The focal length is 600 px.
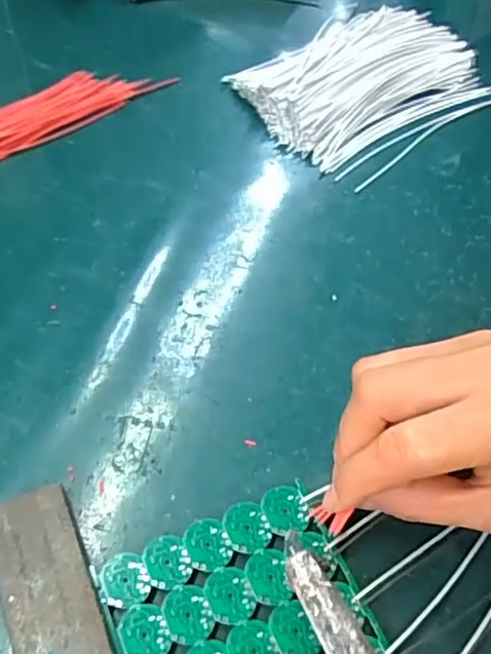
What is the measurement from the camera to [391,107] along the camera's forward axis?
0.413 meters

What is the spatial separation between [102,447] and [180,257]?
0.393 ft

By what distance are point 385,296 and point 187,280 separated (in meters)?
0.108

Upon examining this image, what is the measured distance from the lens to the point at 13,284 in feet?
1.039

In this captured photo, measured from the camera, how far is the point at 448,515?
23.5cm

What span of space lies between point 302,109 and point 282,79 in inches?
1.02

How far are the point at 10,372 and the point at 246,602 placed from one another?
0.156 m

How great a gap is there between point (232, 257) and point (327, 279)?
0.178 feet

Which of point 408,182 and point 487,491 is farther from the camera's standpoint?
point 408,182

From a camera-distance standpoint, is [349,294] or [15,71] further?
[15,71]

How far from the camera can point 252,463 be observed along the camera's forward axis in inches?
10.76

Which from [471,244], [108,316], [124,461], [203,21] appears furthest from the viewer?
[203,21]

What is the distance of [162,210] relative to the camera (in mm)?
357

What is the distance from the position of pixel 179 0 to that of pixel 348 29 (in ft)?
0.455

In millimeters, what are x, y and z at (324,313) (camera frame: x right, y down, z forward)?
(41, -7, 325)

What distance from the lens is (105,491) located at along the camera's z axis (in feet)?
0.855

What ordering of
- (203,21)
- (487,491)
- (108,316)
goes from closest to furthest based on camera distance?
(487,491) → (108,316) → (203,21)

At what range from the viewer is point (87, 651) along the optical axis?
0.212m

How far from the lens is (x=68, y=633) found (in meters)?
0.215

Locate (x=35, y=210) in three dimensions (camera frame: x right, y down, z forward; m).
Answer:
(-0.125, -0.069, 0.349)

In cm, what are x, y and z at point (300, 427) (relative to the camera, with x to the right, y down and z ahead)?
(2.6, 4.8, 28.6)

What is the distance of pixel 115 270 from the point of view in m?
0.330

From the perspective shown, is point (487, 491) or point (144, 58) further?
point (144, 58)
